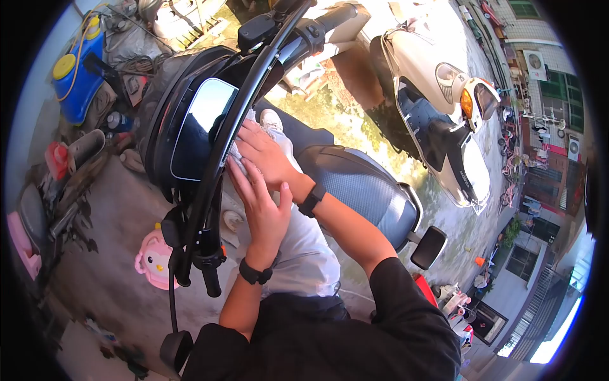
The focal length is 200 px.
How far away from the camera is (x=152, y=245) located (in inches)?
30.35

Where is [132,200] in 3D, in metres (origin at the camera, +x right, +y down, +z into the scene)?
(-1.113, 0.054, 0.930)

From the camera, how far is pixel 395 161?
1.682 m

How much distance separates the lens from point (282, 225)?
0.322m

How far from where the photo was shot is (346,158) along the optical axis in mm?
736

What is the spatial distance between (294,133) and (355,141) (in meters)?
0.698

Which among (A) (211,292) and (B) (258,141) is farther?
(A) (211,292)

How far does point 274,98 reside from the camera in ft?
3.983

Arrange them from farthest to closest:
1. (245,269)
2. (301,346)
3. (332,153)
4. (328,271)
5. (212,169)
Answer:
(332,153) > (328,271) > (245,269) > (301,346) > (212,169)

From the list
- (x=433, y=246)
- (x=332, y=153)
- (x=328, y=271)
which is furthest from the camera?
(x=433, y=246)

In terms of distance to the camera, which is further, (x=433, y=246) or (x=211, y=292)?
(x=433, y=246)

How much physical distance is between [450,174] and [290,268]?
157.3 centimetres

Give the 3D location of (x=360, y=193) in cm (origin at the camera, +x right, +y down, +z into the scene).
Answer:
(22.7, 0.2, 72.5)

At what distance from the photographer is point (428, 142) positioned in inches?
56.19

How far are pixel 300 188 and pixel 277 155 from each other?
0.071 meters

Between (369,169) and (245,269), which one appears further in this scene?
(369,169)

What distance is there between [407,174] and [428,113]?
66.8cm

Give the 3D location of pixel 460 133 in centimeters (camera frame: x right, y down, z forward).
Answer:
(124.9, -46.0, 110.1)

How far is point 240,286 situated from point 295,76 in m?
1.260

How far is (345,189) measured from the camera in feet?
2.295

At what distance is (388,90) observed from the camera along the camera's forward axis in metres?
1.464

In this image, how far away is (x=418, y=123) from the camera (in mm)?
1378

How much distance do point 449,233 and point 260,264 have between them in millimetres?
3413
